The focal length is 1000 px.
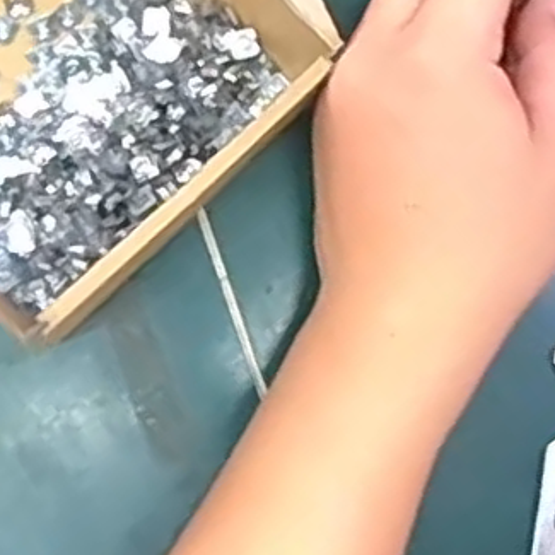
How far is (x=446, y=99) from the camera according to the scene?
296 millimetres

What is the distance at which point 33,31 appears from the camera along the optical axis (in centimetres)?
35.9

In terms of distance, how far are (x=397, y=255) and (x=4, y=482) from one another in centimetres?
15.5

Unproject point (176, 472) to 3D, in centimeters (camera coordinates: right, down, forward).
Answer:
(-3.5, 6.7, 35.3)

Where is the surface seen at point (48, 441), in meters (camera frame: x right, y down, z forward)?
(-0.079, 0.056, 0.347)

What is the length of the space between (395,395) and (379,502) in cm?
3.0

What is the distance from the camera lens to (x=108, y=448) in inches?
13.77

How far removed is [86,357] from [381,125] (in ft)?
0.435

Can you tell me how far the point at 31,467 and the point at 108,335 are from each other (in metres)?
0.051

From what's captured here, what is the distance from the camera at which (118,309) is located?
1.164 feet

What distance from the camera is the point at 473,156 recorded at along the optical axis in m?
0.300

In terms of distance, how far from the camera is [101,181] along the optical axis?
0.342m

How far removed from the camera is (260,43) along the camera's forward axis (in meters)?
0.360

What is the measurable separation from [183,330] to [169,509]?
6.1 cm

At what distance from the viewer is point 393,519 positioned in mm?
299

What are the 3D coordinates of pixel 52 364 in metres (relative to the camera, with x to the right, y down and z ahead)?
(-0.079, 0.030, 0.349)

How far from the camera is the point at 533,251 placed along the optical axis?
308mm
